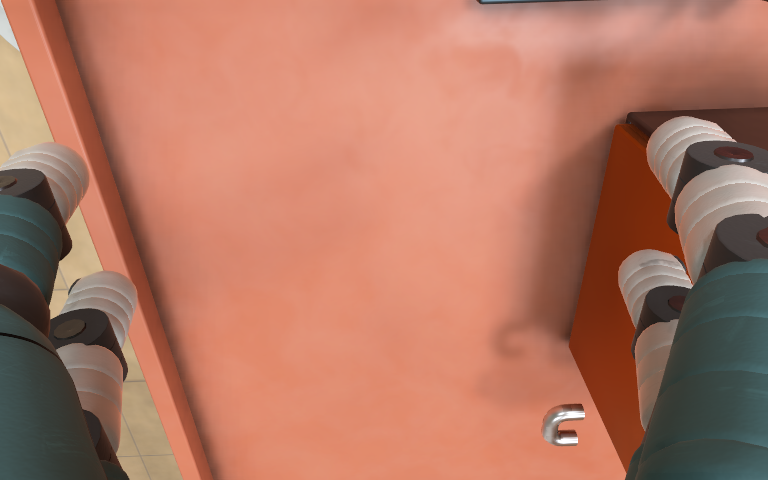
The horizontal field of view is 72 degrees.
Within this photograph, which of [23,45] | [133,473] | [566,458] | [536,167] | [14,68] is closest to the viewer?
[23,45]

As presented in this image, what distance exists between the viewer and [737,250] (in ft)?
0.239

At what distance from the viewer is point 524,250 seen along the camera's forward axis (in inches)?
13.72

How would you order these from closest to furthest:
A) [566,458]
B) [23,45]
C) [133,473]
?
[23,45] < [566,458] < [133,473]

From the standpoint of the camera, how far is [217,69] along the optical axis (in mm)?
282

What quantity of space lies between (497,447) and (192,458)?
0.252 metres

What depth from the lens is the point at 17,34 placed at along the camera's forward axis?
0.247 m

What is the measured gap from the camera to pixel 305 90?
28.9 cm

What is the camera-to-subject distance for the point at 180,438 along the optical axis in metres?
0.402

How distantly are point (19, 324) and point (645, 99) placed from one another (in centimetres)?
31.2

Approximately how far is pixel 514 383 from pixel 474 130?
21.4cm

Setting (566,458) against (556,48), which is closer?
(556,48)

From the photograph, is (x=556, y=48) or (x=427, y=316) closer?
(x=556, y=48)

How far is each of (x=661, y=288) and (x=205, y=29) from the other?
0.803ft

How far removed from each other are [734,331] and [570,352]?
36.1cm

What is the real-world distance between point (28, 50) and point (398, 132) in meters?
0.186

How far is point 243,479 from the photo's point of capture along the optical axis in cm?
47.1

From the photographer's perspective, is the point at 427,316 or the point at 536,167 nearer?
the point at 536,167

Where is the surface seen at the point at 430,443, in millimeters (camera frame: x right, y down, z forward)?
(40, 173, 451)

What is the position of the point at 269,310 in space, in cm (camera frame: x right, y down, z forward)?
(-8.0, 4.9, 37.0)

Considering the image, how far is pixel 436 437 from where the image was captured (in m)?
0.447

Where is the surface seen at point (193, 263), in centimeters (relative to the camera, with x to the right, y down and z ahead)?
(-12.5, 1.5, 34.7)

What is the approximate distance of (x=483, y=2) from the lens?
0.257 m
